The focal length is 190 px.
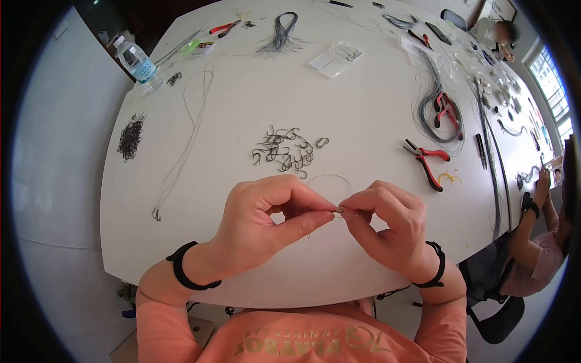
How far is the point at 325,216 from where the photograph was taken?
0.514ft

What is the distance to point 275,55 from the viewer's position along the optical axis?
361mm

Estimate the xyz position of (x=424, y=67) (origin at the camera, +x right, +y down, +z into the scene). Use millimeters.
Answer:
(363, -318, 348)

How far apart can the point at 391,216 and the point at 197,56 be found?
589mm

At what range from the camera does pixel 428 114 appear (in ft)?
1.042

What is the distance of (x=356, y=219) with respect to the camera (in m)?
0.163

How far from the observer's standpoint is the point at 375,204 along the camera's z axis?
0.143 m

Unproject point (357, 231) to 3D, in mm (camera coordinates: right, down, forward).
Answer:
(59, 48, 164)

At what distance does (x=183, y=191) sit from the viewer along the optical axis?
298 millimetres

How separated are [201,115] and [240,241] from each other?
30.5cm

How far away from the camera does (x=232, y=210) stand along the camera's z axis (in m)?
0.145

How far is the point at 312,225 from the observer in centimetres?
15.6

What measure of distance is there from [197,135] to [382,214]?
342 mm

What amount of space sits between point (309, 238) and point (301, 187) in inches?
3.76

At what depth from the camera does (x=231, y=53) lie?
1.229ft

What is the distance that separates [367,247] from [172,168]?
0.356 m

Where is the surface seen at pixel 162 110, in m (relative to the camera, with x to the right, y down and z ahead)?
(-0.321, -0.172, 0.341)
